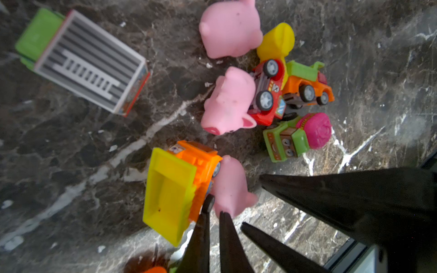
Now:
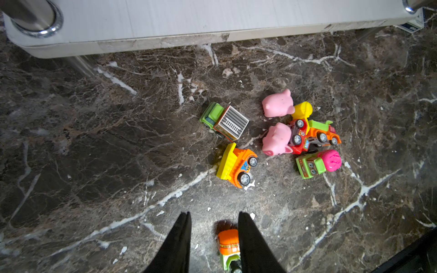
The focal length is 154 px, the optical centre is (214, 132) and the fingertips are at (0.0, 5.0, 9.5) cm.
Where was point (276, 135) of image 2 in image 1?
[224, 94]
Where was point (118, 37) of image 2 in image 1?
out of view
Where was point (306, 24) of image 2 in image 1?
out of view
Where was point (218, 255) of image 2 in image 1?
out of view
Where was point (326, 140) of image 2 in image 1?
[313, 98]
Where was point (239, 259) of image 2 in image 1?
out of view
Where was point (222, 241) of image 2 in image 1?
out of view
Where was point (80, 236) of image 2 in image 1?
out of view
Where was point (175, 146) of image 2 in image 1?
out of view
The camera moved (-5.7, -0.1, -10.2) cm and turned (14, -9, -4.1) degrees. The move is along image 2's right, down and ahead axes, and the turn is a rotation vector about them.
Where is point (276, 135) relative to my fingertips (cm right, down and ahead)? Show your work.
In image 1: (224, 94)
Lens distortion: small
Corrected for the turn = (224, 94) rotated by (-14, 9, 4.1) degrees = (250, 134)
Parallax in x = 250 − 276 = -26 px
Pixels from centre = 250 − 214 = 36 px
Depth = (focal length × move right − pixels from centre × move ahead) ÷ parallax = (154 × (-5.7) − 36 × (-10.2)) ÷ (-26) = (-877.8 − (-367.2)) ÷ (-26) = -510.6 ÷ (-26) = 19.6 cm
Right of the camera = (x − centre x) × depth ÷ focal length = (276 − 214) × 19.6 ÷ 154 = 7.9 cm
Down from the camera = (y − centre y) × depth ÷ focal length = (135 − 132) × 19.6 ÷ 154 = 0.4 cm
Offset = (right, down, depth) − fingertips = (7.9, 0.4, 19.6) − (0.0, 5.0, 9.5) = (7.9, -4.6, 10.1) cm
Is that point where the fingertips would close? no
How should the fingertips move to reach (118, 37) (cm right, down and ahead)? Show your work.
In image 1: out of view, so can't triangulate
Estimated depth ≈ 12.7 cm
Right of the camera ≈ -8.0 cm
Down from the camera ≈ -7.4 cm
Offset = (right, down, depth) − fingertips = (-8.0, -7.4, 12.7) − (0.0, 5.0, 9.5) = (-8.0, -12.4, 3.2) cm
Is that point where the fingertips would close? no
